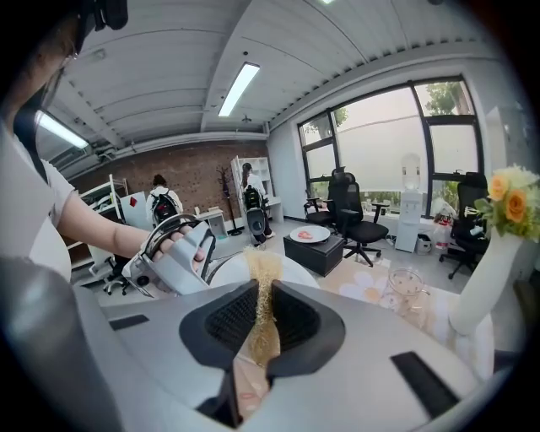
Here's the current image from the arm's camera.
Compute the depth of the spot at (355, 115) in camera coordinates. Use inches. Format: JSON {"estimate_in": 67.8}
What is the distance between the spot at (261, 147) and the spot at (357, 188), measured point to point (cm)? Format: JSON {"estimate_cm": 298.9}
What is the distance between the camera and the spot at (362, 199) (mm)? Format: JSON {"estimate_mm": 2225}
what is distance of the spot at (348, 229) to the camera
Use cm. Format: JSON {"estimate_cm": 135.9}
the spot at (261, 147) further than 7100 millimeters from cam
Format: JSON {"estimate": false}
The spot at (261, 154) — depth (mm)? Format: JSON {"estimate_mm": 3580}
